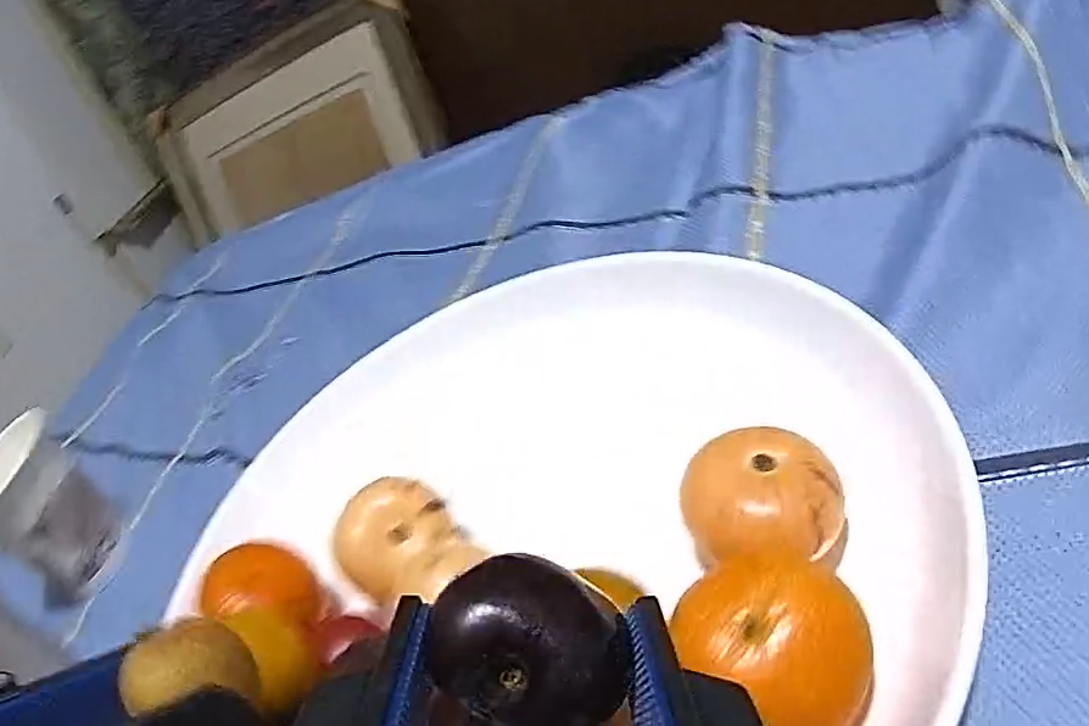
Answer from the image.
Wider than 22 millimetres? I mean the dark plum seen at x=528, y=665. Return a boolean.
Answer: True
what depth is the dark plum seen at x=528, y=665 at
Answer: About 10.6 centimetres.
